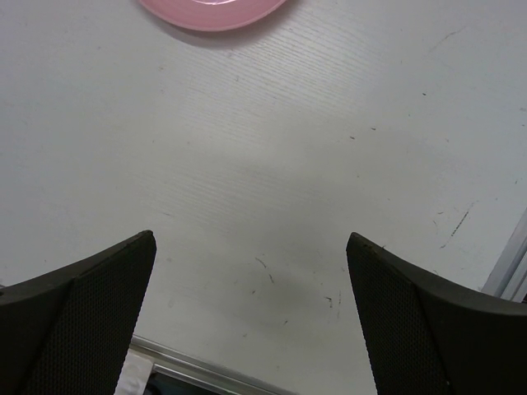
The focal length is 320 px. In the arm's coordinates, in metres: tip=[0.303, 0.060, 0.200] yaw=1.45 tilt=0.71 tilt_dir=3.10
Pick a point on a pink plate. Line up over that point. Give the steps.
Pink plate: pixel (206, 16)
Spot straight below the gripper: (270, 186)
Error right in the picture ≈ -0.062 m
Error up in the picture ≈ 0.163 m
Picture right, in the arm's axes = (cos(yaw), sin(yaw)) = (cos(1.45), sin(1.45)) = (0.121, 0.993)
Picture up, in the arm's axes = (-sin(yaw), cos(yaw)) = (-0.993, 0.121)
Move = error right × picture right + error up × picture up = -0.062 × (0.121, 0.993) + 0.163 × (-0.993, 0.121) = (-0.169, -0.042) m
Goal = tip + move = (0.303, 0.060) + (-0.169, -0.042) = (0.134, 0.018) m
Length of the move = √((-0.169)² + (-0.042)²) = 0.174 m
Lined up already (within 0.02 m)? 0.174 ≥ 0.02, so no
